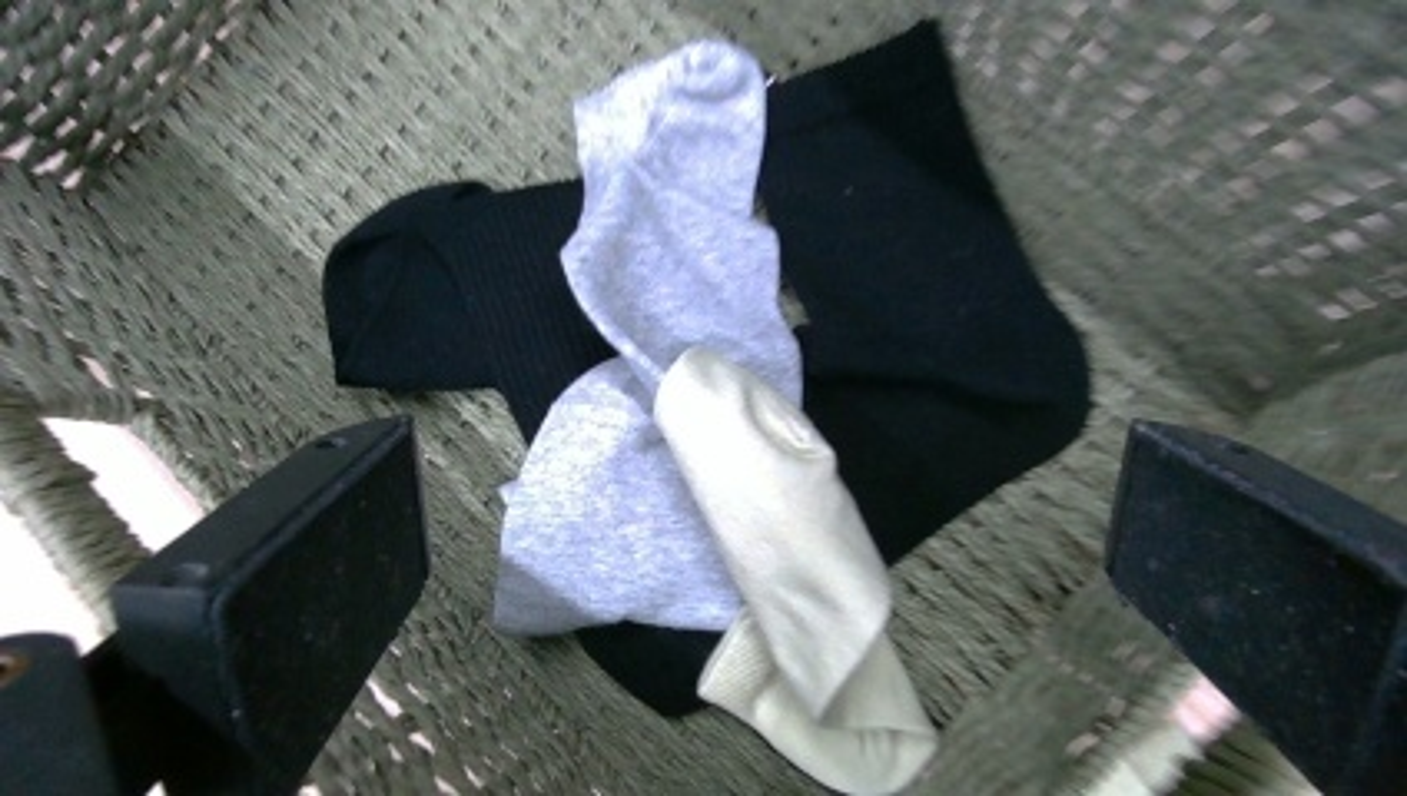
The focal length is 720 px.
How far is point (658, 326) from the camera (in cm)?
21.1
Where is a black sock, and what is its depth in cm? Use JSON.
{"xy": [930, 313], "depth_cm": 22.5}
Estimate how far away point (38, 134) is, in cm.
26.2
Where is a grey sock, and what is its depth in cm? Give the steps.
Pixel: (665, 250)
Edge pixels: (619, 618), (727, 45)
Apparent span = √((727 - 619)² + (618 - 45)²) = 583 px
Physical span ≈ 18.6 cm
Depth = focal length × physical span / apparent span = 720 × 18.6 / 583 = 23.0 cm
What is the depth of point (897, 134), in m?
0.24
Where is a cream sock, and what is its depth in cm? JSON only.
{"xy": [781, 532], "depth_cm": 18.0}
